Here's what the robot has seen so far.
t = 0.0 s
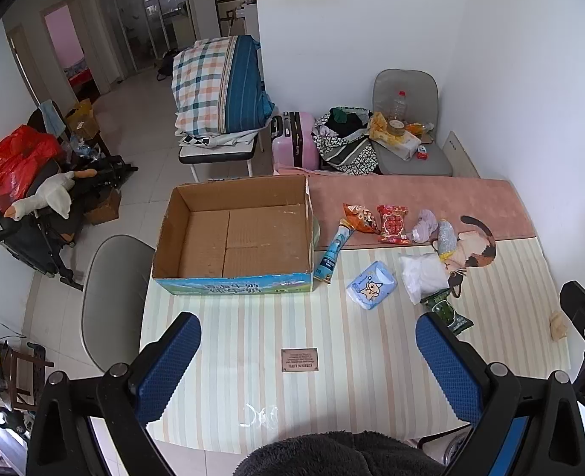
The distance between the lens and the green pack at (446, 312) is 18.2 inches.
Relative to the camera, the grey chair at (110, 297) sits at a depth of 19.8 inches.
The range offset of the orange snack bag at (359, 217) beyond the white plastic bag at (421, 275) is 4.0 inches.
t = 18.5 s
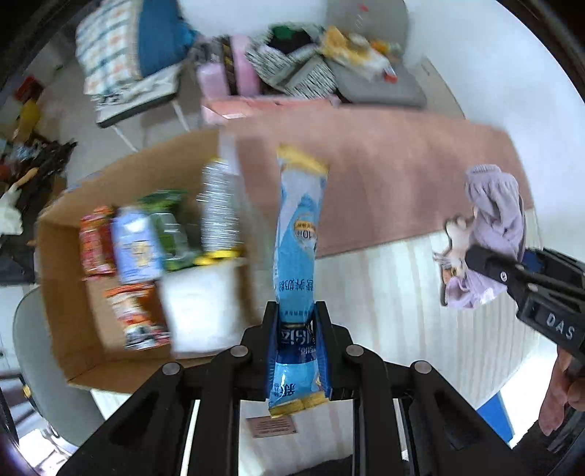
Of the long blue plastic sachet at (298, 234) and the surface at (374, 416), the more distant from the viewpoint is the long blue plastic sachet at (298, 234).
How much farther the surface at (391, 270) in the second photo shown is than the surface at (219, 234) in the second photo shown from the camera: 3.1 inches.
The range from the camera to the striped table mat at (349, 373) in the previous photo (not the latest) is 18.2 inches.
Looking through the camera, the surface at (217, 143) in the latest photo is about 11.0 inches away.
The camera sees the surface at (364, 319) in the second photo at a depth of 12.0 inches.
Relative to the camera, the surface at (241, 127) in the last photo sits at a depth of 12.5 inches.
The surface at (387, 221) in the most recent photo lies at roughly 12.6 inches from the camera.
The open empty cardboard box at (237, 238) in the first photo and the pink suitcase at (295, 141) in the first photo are 28.1 inches apart.
